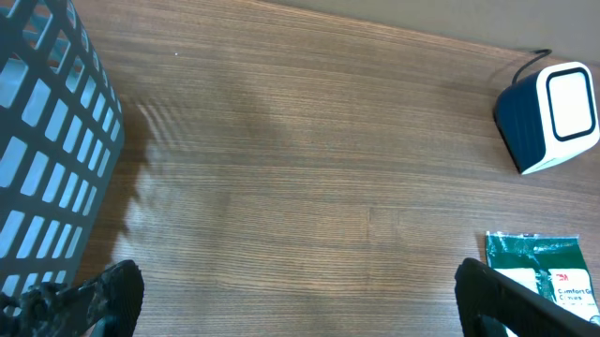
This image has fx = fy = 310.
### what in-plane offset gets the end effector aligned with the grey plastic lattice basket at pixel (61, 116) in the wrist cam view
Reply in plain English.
172 millimetres to the left and 11 millimetres up in the tool frame.

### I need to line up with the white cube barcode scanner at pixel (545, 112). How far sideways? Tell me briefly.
About 290 millimetres to the right, I think.

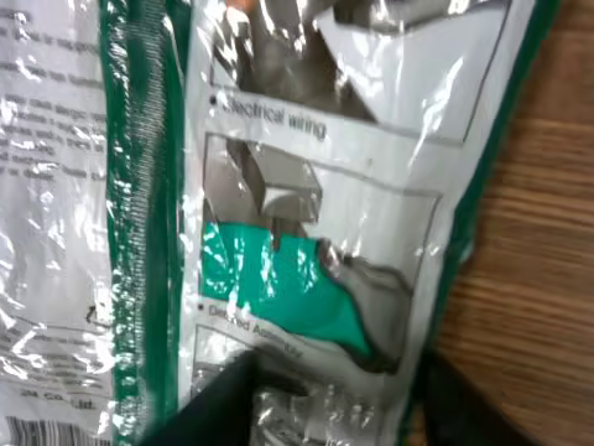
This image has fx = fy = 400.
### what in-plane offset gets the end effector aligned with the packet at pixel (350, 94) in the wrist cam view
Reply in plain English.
2 millimetres to the right and 62 millimetres up in the tool frame.

